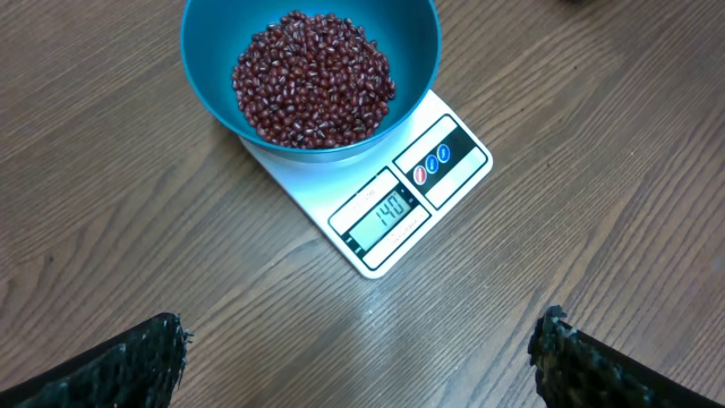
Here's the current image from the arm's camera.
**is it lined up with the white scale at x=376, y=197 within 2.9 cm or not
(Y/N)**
N

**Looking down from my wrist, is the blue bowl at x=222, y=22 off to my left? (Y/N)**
Y

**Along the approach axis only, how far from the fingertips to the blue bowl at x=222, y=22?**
22.6 cm

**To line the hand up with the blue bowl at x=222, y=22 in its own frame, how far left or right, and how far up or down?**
10.3 cm to the left, 7.5 cm up

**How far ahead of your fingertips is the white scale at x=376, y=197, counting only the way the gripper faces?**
19.8 cm

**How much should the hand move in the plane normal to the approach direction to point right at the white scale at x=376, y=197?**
1.0 cm to the right, 5.3 cm down

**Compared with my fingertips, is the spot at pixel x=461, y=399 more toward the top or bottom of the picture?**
bottom

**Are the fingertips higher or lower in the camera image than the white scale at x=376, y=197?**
lower

